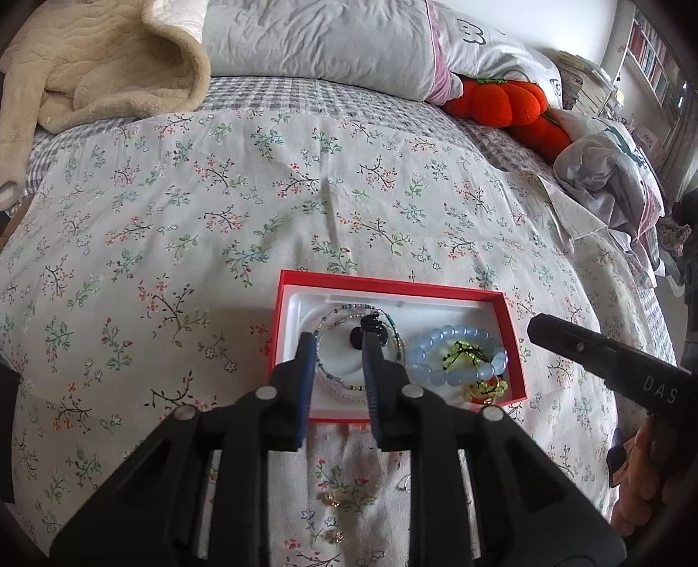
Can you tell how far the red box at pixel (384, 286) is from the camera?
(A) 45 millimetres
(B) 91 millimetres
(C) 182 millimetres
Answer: (C)
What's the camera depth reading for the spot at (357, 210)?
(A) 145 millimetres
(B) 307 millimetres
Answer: (B)
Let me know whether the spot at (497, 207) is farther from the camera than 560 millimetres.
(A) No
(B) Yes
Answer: (A)
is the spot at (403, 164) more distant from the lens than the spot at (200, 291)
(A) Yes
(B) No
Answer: (A)
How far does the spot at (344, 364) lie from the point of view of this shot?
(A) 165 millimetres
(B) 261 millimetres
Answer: (A)
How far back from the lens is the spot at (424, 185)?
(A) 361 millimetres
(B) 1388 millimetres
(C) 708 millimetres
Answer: (A)
